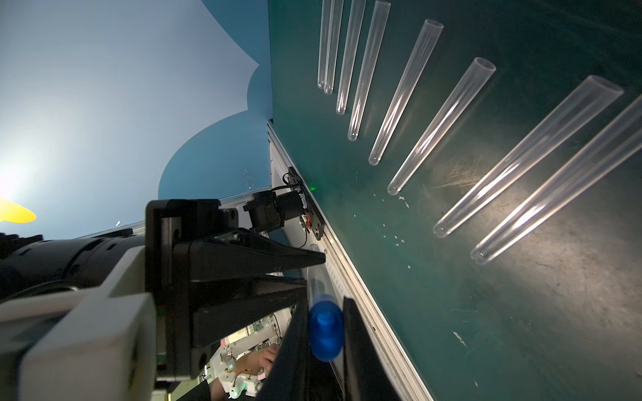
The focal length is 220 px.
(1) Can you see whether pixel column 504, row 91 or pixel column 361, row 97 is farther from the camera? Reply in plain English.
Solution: Farther: pixel column 361, row 97
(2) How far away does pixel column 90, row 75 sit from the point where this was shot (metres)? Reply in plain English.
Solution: About 0.479 m.
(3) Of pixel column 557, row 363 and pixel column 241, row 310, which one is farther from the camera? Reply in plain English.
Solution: It's pixel column 557, row 363.
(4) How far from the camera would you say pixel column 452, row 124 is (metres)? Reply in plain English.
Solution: It's about 0.192 m away.
